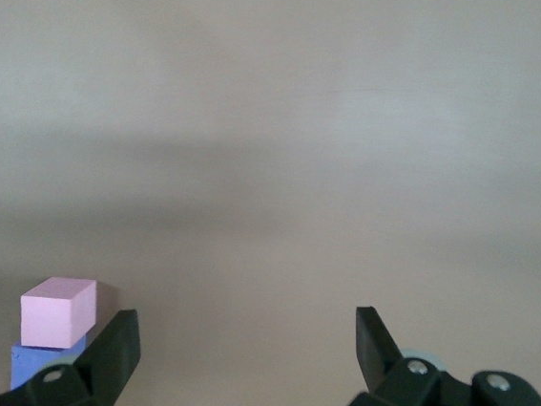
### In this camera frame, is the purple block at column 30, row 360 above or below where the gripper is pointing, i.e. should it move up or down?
Camera frame says down.

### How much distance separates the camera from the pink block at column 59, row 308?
Roughly 43.0 cm from the viewpoint.

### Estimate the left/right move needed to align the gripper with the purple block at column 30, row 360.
26.9 cm to the left or so.

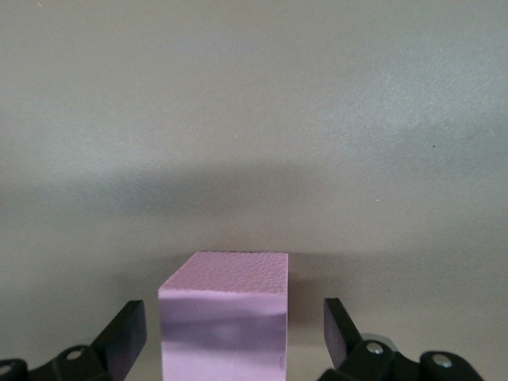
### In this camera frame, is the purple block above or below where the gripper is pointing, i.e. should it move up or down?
Camera frame says up.

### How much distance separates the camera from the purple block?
Roughly 13.0 cm from the viewpoint.

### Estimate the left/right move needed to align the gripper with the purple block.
0.3 cm to the left or so.

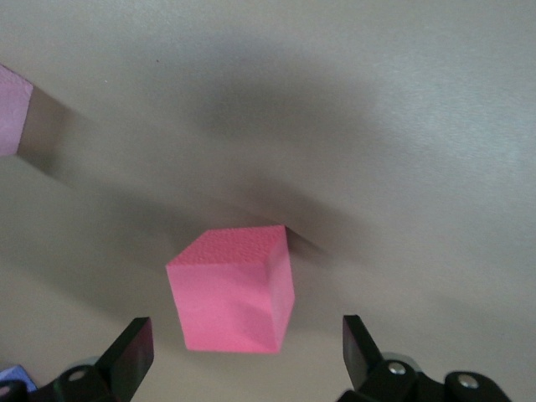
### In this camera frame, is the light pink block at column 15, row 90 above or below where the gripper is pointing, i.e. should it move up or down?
Camera frame says up.

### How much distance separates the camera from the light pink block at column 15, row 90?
Roughly 23.5 cm from the viewpoint.

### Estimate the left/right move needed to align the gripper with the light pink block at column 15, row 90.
17.5 cm to the left or so.

